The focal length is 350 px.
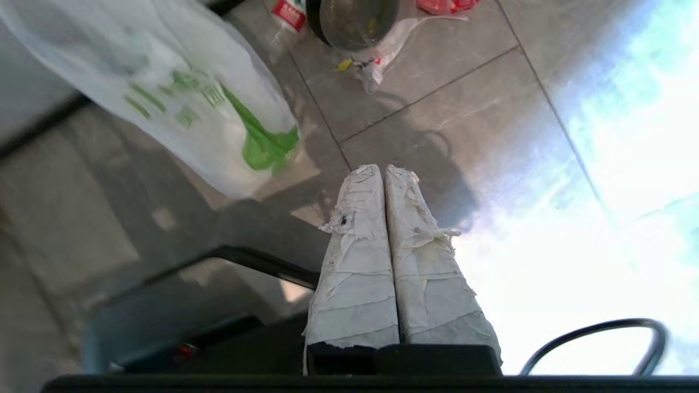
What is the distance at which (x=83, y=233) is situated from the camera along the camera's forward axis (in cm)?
82.5

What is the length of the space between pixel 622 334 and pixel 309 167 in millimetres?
703

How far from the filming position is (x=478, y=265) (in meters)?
0.709

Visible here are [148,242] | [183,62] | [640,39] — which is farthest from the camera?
[148,242]

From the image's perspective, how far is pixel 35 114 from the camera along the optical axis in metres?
0.768

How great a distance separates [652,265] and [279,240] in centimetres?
73.4

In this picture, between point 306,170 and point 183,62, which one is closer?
point 183,62

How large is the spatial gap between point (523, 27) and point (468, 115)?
7.59 inches

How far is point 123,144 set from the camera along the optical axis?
0.796 m

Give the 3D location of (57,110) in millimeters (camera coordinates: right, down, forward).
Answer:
(-657, -197, 788)

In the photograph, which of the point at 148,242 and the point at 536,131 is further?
the point at 148,242

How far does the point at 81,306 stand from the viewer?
2.754 feet

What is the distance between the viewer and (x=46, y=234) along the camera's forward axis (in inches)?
33.04

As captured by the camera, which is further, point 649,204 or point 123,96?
point 649,204

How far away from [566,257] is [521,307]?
131mm

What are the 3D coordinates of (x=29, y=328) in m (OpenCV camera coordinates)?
(-0.786, 0.320, 0.863)

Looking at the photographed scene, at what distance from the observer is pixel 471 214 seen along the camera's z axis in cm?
70.4

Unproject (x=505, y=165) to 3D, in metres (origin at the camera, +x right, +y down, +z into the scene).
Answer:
(0.304, -0.063, 0.689)

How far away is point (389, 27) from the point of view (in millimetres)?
632

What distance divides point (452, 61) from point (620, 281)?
0.534m

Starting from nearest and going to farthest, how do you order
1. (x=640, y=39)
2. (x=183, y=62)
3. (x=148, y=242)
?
(x=183, y=62)
(x=640, y=39)
(x=148, y=242)

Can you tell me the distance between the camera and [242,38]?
52.3 cm

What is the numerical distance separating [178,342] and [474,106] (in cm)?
69.4
